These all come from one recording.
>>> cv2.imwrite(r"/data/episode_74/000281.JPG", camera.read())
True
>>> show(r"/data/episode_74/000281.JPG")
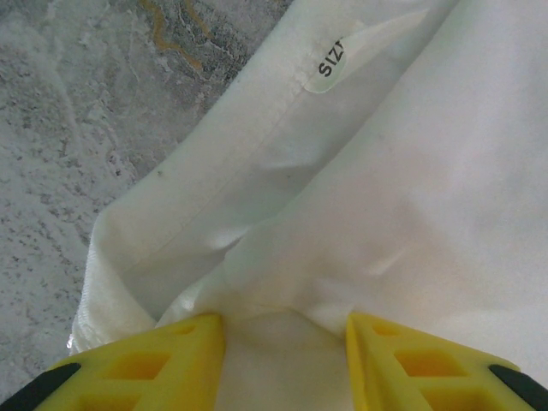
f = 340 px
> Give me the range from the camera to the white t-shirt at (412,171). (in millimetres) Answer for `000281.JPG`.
95 mm, roughly.
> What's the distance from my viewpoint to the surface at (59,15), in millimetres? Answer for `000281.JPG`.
83 mm from the camera.
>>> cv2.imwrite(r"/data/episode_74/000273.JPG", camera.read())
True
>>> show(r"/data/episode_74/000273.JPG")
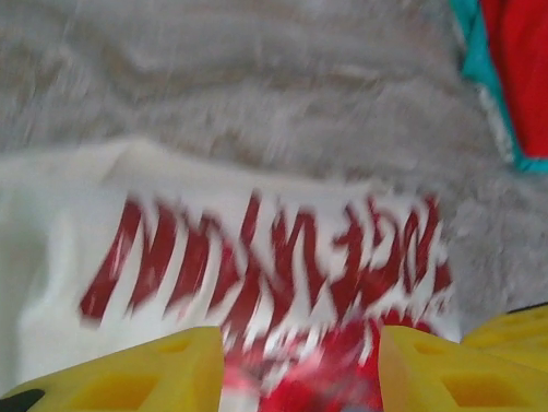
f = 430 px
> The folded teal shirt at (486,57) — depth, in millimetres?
The depth is 391 mm.
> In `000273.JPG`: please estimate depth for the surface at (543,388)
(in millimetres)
About 63 mm from the camera.
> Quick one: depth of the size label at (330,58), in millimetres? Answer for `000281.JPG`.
About 92 mm.
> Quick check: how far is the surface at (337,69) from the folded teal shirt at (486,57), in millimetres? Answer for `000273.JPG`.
Just about 180 mm.
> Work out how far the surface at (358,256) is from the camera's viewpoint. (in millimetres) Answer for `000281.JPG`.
95 mm from the camera.
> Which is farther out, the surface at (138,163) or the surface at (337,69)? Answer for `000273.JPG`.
The surface at (337,69).
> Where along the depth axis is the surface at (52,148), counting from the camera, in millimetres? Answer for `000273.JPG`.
It's 196 mm away.
